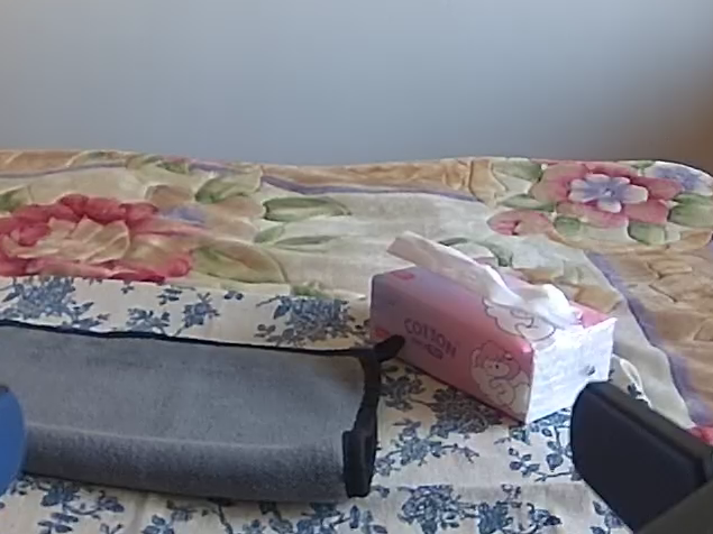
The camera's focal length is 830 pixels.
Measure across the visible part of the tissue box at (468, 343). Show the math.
Physical span: about 17.5 cm
Opposite edges: (370, 321), (608, 376)
Span in pixels = sqrt((608 - 370)^2 + (376 - 321)^2) = 244 px
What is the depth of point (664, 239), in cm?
90.5
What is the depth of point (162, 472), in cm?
41.0
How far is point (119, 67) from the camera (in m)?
1.852
